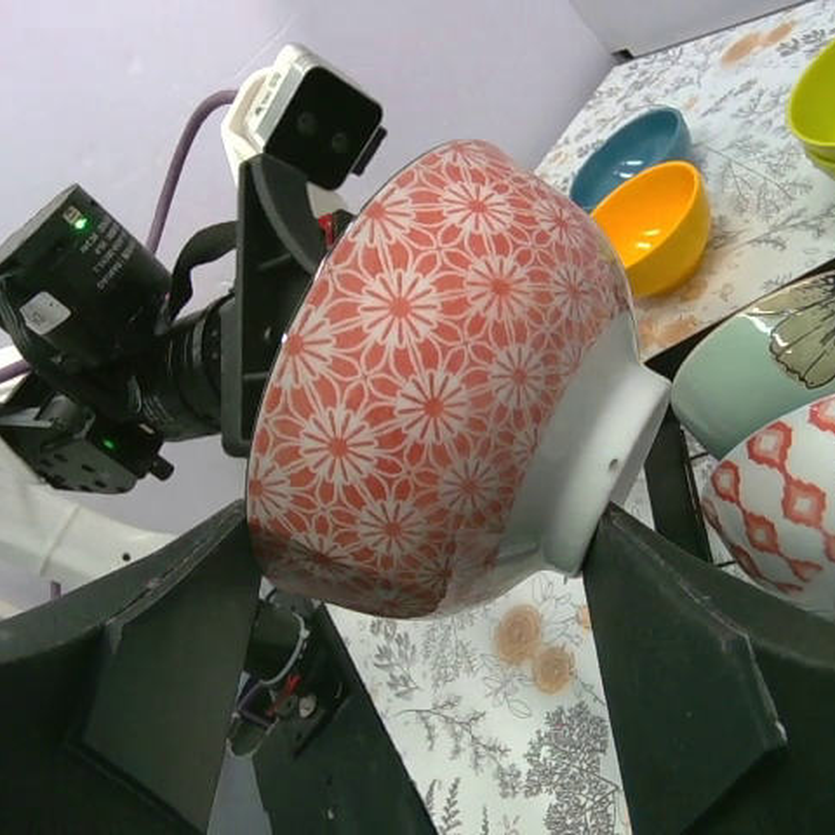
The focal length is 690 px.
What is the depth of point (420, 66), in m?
0.814
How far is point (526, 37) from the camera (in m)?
0.855
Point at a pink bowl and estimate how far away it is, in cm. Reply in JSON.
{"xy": [420, 477], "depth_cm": 11.7}
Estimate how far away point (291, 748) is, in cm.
54.2
